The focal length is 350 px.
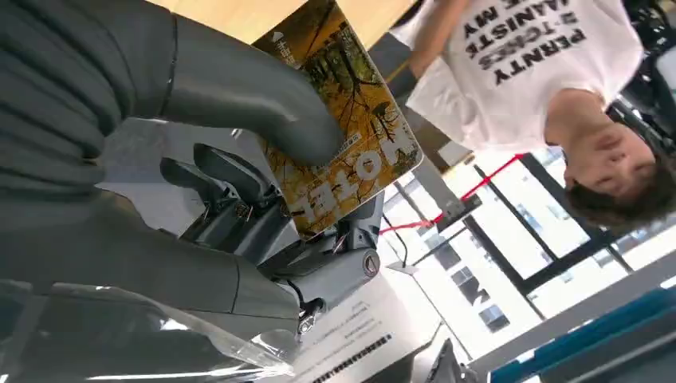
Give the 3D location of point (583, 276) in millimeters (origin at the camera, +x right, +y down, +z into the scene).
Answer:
(2993, 1010, 4183)

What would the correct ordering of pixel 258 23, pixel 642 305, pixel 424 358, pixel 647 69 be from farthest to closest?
pixel 424 358
pixel 642 305
pixel 647 69
pixel 258 23

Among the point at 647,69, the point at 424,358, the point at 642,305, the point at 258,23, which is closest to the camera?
the point at 258,23

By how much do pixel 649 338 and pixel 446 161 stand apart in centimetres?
237.0

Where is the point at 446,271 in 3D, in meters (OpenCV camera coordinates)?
(1.516, 1.096, 4.863)

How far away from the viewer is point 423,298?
16.176 feet

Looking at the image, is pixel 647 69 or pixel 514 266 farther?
pixel 514 266

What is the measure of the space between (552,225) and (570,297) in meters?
0.898

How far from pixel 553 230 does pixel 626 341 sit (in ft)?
5.485

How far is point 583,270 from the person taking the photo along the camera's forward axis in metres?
4.181

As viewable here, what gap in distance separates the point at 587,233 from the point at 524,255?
76.2 centimetres

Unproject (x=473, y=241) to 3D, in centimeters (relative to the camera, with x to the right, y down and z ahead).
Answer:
(187.0, 65.5, 475.9)

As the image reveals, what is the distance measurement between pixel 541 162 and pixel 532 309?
1.893 m

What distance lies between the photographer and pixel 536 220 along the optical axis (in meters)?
4.460

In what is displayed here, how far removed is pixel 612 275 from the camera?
4066 millimetres

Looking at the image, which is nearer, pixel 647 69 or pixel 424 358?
pixel 647 69

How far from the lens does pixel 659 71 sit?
1.481m

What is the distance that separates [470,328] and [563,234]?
67.45 inches

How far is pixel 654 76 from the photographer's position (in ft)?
4.937

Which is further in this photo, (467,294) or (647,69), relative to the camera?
(467,294)

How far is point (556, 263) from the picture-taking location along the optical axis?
432.2 centimetres

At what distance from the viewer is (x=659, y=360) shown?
2.809 meters

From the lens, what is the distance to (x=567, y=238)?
429.0cm
